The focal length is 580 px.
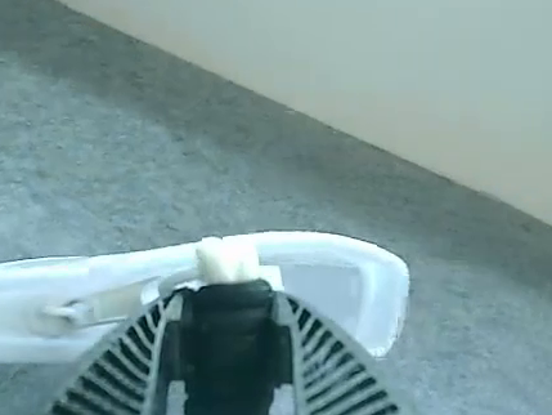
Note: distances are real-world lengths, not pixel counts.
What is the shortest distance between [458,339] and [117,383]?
1.110 feet

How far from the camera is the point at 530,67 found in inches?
18.33

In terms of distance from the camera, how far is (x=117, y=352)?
0.102 meters

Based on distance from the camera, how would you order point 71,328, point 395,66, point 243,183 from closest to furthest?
1. point 71,328
2. point 243,183
3. point 395,66

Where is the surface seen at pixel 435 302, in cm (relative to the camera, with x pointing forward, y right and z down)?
(41.2, 11.2, 6.6)

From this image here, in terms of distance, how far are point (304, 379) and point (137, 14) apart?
1.616ft

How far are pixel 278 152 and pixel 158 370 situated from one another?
1.267ft

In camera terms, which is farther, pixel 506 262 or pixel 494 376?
pixel 506 262

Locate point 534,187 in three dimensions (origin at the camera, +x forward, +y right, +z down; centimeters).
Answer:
(52.0, 23.0, -1.8)

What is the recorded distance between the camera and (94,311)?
0.160 meters

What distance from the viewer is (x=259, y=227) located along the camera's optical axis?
16.11 inches

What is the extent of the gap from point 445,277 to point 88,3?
15.73 inches

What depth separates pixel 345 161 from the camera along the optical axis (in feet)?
1.651

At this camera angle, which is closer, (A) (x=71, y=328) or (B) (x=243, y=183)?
(A) (x=71, y=328)

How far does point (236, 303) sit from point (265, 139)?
0.372 metres

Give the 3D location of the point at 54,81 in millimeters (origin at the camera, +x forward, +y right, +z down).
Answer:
(456, -175, -99)

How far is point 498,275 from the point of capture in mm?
457

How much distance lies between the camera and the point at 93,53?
0.501 metres

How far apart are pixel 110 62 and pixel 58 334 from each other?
0.384 meters

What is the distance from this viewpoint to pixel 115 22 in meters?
0.540

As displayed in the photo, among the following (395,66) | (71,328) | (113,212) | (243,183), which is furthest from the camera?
(395,66)

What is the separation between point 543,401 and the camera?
379mm

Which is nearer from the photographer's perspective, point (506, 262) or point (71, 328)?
point (71, 328)
